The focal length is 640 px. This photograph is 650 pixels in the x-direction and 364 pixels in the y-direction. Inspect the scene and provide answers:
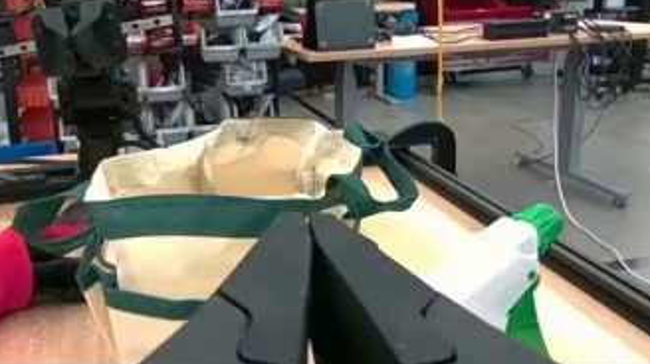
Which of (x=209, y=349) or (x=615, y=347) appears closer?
(x=209, y=349)

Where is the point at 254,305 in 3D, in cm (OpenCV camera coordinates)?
(-0.8, 1.4, 7.2)

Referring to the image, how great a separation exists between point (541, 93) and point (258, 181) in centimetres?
480.3

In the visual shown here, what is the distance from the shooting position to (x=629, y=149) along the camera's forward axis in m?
3.717

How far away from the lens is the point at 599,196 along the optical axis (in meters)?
3.037

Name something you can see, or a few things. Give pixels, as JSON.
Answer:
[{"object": "bag", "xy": [236, 192]}]

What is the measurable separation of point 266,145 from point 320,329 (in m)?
0.372

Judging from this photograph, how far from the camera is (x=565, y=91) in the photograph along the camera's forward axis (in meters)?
2.952

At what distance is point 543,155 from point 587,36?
0.965 m

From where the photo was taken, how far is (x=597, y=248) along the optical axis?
8.429 feet

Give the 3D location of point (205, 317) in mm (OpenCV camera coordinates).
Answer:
(-13, 15, 69)

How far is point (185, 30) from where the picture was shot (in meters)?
2.213

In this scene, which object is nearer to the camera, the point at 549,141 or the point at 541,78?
the point at 549,141

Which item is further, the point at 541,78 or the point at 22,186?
the point at 541,78

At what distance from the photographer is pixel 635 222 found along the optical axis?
279.0 centimetres

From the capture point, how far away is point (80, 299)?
1.619 ft

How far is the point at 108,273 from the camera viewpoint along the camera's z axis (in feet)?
0.987

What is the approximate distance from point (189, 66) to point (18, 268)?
6.277ft
